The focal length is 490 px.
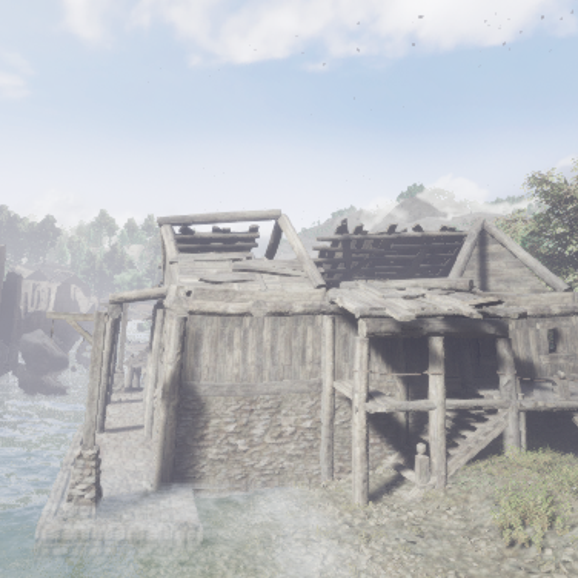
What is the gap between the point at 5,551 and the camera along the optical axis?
11361mm

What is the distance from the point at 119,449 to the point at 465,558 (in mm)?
11290

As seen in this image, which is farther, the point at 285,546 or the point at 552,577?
the point at 285,546

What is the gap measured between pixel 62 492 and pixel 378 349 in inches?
413

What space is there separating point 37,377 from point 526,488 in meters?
34.6

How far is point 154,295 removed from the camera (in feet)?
62.9

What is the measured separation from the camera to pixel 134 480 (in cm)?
1471

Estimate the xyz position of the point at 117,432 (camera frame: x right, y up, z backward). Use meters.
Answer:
(-6.86, -5.69, -18.98)

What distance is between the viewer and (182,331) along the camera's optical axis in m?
14.7

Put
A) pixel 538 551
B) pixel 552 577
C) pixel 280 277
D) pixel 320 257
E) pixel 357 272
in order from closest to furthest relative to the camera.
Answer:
pixel 552 577
pixel 538 551
pixel 280 277
pixel 320 257
pixel 357 272

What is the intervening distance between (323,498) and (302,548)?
116 inches

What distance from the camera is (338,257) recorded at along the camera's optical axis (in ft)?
76.7

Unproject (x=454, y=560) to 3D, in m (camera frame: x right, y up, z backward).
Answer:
(3.35, -5.68, -11.28)

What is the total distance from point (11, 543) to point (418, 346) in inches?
519

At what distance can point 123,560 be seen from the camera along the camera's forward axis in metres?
11.3

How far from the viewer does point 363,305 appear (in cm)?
1436

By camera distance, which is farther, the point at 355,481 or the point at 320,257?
the point at 320,257

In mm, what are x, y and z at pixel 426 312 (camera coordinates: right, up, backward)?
(3751, -651, -14665)

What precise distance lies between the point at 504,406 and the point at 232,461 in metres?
8.13

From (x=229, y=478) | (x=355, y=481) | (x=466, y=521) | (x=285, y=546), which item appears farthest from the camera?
(x=229, y=478)

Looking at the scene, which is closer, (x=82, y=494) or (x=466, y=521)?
(x=82, y=494)

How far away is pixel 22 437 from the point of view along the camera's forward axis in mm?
20875

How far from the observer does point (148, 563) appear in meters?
11.3
